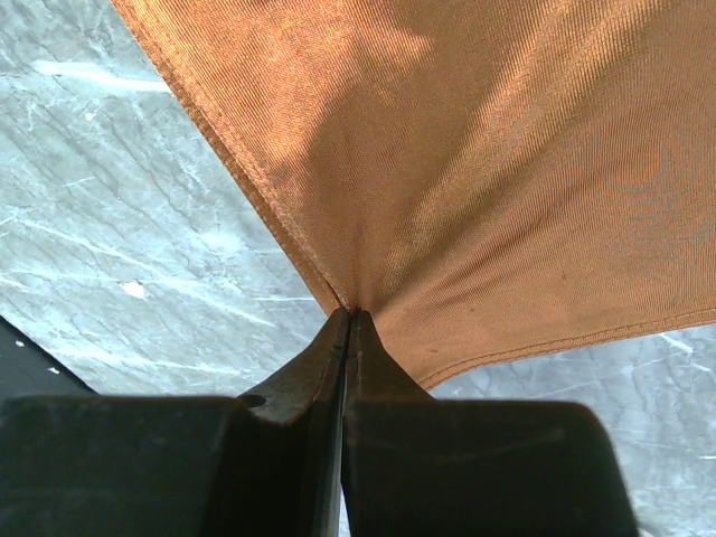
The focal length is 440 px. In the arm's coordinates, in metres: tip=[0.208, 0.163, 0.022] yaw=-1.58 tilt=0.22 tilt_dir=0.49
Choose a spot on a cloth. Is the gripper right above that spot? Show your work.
Cloth: pixel (483, 173)
Spot straight below the gripper: (355, 297)
Gap right in the picture ~ 0.037 m
Gap up in the picture ~ 0.052 m
Picture right, in the arm's axes = (cos(yaw), sin(yaw)) = (cos(-1.58), sin(-1.58)) = (-0.009, -1.000)
Picture up, in the arm's axes = (-sin(yaw), cos(yaw)) = (1.000, -0.009)
Move = gap right * picture right + gap up * picture up = 0.037 * (-0.009, -1.000) + 0.052 * (1.000, -0.009) = (0.052, -0.037) m
Goal = tip + move = (0.208, 0.163) + (0.052, -0.037) = (0.260, 0.126) m
Distance to move = sqrt(0.052**2 + (-0.037)**2) = 0.064 m
Lined up (within 0.02 m)? 0.064 >= 0.02, so no
